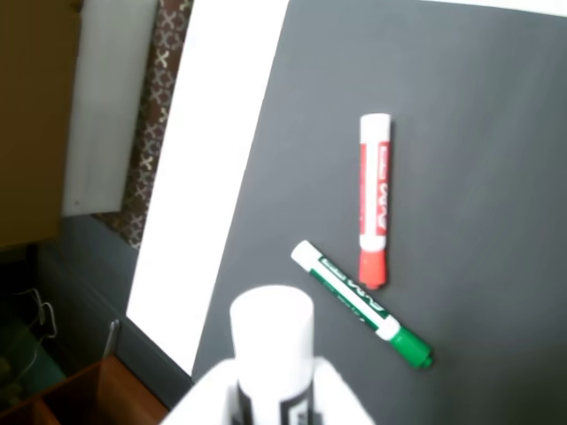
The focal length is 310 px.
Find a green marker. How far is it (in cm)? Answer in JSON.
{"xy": [414, 350], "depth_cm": 22.0}
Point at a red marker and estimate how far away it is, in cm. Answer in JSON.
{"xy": [375, 124], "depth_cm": 21.7}
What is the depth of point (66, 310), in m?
2.211
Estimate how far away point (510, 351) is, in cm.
20.4
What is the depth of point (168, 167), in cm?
36.3
